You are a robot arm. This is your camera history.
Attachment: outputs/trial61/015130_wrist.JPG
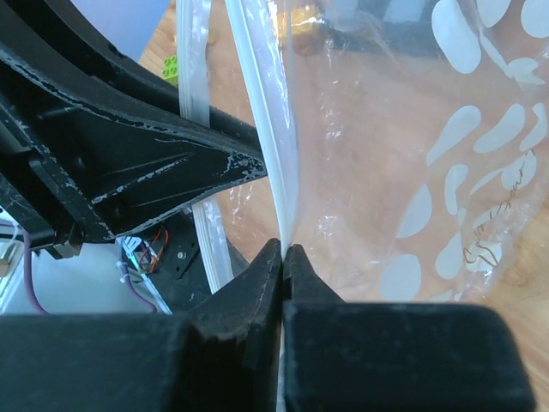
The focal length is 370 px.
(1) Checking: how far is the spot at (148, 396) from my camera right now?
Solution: Approximately 0.031 metres.
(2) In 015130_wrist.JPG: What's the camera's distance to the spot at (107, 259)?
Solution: Approximately 0.605 metres.
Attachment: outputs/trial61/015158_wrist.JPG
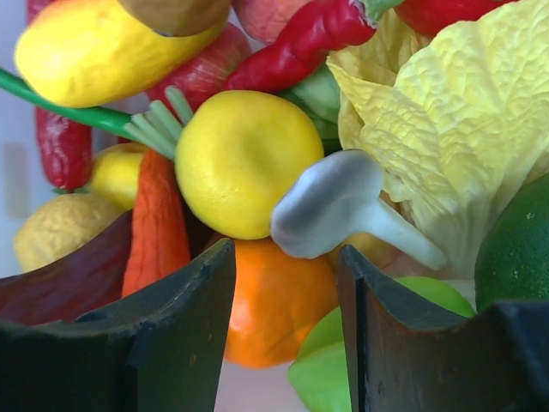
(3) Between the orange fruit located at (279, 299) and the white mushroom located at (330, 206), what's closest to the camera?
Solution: The white mushroom.
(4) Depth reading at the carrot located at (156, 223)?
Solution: Approximately 0.191 metres.
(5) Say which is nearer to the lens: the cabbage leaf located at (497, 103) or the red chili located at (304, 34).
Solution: The cabbage leaf.
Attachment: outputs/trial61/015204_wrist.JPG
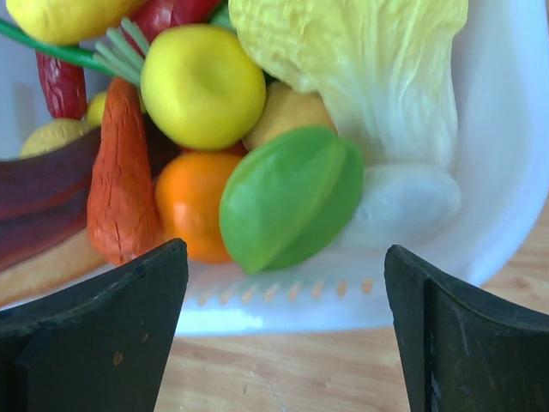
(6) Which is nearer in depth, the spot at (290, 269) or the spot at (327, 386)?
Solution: The spot at (290, 269).
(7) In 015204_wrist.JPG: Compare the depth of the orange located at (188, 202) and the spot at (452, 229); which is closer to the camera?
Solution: The spot at (452, 229).
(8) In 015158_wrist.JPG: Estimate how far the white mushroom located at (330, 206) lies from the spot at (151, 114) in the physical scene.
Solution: Approximately 0.114 metres.
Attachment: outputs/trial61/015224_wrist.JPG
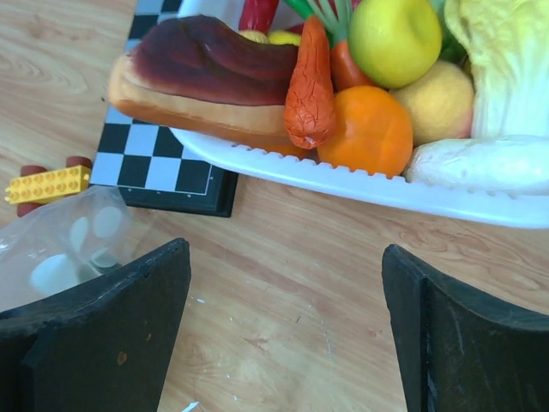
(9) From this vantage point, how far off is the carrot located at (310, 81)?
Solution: Approximately 0.261 metres.
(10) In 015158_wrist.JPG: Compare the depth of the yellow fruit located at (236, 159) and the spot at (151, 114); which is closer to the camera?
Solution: The yellow fruit located at (236, 159).
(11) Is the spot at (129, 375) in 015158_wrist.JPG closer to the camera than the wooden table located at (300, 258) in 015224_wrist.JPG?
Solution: Yes.
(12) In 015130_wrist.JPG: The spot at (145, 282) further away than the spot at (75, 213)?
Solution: Yes.
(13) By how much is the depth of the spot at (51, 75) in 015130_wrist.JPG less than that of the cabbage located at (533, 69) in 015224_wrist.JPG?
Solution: 0.111 metres.
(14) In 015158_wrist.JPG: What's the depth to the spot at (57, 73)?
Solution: Approximately 0.178 metres.
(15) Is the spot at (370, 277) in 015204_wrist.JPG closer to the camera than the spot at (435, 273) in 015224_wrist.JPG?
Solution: No.
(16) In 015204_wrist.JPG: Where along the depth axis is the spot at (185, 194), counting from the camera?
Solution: Approximately 0.230 metres.
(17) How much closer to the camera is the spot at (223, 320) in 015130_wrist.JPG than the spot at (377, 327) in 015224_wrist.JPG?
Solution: 0.268 metres.
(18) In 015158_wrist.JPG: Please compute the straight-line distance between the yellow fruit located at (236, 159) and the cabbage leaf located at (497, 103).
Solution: Approximately 0.102 metres.
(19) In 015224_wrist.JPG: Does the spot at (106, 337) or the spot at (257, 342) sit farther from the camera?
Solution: The spot at (257, 342).
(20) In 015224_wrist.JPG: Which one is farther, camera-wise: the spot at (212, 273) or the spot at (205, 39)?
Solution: The spot at (212, 273).
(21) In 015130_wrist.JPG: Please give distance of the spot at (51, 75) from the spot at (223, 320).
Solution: Approximately 0.105 metres.
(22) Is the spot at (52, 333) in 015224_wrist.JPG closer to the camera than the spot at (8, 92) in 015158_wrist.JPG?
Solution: Yes.
